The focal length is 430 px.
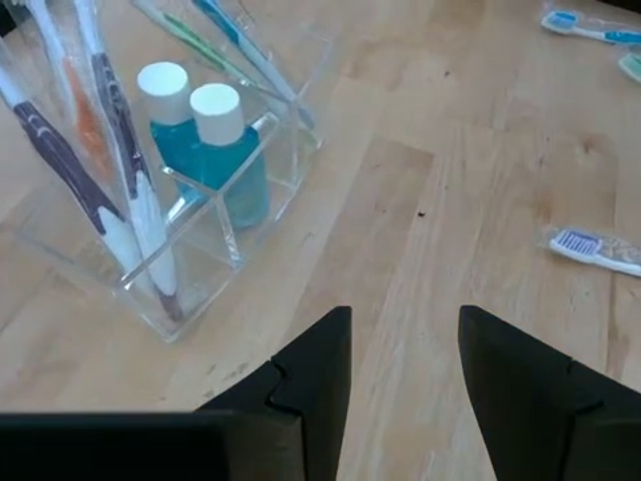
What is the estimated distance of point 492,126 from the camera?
329 millimetres

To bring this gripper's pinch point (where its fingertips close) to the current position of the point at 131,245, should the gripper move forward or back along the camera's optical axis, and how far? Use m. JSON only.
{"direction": "forward", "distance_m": 0.104}

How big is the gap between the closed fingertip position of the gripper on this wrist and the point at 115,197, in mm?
154

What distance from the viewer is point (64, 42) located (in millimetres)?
182

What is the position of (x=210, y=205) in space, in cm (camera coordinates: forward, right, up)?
(20.0, -4.9, 1.6)

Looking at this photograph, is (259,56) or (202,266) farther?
(202,266)

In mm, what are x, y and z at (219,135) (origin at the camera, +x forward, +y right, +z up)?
(206, -46, 49)

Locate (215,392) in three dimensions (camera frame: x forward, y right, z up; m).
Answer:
(0.232, -0.054, -0.079)

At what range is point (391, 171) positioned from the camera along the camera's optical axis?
306 millimetres

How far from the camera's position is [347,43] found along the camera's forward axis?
0.37 meters

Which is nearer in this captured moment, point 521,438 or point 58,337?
point 521,438

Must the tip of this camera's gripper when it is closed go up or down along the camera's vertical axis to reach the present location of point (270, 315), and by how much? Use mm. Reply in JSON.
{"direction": "down", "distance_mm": 23}

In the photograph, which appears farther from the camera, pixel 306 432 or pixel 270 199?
pixel 270 199

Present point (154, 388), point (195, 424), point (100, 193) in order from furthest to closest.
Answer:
point (154, 388)
point (100, 193)
point (195, 424)

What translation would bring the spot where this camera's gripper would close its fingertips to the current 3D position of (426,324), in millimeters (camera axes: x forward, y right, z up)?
(143, 42, -29)

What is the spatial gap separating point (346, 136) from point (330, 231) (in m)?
0.08

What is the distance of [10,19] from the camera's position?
14.29 inches

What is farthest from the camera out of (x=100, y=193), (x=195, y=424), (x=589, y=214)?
(x=589, y=214)

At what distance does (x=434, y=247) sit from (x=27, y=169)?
0.884 feet

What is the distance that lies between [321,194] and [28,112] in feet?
0.53

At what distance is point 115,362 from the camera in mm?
239

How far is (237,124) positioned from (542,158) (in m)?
0.23

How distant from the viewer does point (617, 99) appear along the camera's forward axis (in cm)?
34.9

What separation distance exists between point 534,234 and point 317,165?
158mm

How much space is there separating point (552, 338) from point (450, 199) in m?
0.11

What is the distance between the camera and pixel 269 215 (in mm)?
281

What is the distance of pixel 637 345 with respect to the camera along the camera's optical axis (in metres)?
0.24
